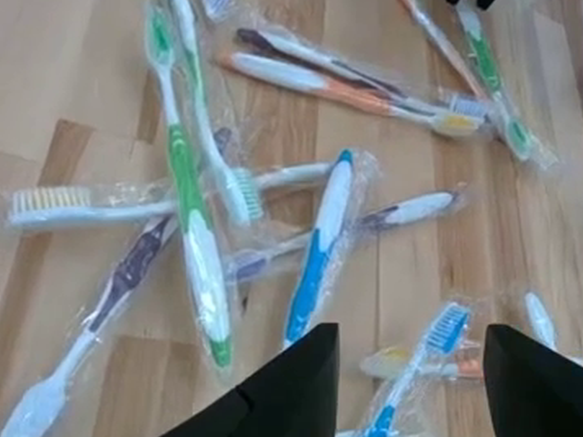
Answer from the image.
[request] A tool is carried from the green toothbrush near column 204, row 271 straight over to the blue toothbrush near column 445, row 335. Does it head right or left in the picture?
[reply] right
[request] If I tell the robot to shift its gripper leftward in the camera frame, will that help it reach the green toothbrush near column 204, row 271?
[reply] yes
